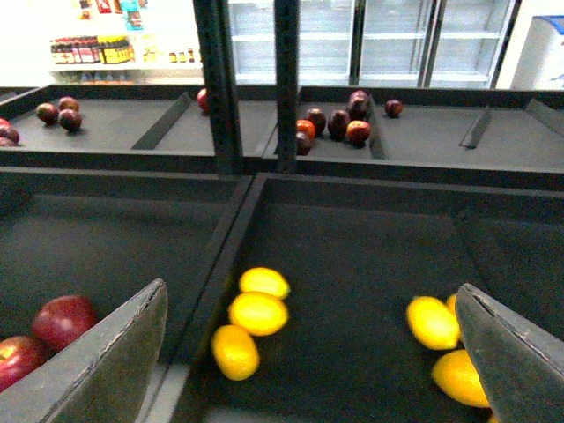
Length of the straight line joining pixel (295, 85) and pixel (350, 126) (cm)? Roughly is fine. Leave out the unit.
42
What is the distance between the camera and pixel (213, 384) (cm)? Roughly is fine. Leave out the unit.
48
lemons visible? Reply YES or NO.
YES
